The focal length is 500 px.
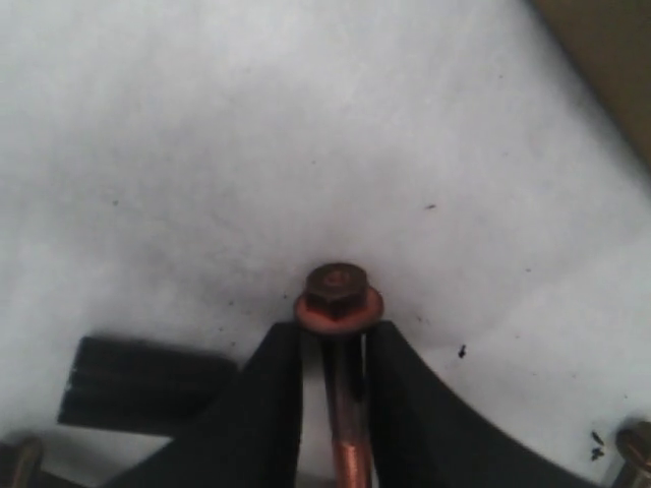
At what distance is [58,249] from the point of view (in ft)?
0.35

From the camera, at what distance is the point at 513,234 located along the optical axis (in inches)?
5.17

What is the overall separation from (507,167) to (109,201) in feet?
0.30

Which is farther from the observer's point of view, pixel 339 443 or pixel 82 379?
pixel 339 443

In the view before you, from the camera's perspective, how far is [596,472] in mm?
172

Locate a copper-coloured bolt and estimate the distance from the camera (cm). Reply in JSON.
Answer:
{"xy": [338, 295], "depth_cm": 10.7}

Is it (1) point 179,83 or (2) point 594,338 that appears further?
(2) point 594,338

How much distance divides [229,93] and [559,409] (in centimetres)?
13.7

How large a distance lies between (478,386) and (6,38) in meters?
0.14

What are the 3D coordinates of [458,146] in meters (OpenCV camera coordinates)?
(0.031, -0.018, 0.119)

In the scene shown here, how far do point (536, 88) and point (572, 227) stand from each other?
0.04 m

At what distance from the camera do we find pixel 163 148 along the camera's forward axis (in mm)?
104

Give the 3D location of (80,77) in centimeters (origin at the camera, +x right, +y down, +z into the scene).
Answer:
(-4.6, -2.7, 9.6)

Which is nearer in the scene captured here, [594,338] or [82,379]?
[82,379]

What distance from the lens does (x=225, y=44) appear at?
0.327ft

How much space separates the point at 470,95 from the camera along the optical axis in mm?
115

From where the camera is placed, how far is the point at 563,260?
0.453 ft

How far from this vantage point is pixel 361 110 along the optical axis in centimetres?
11.0
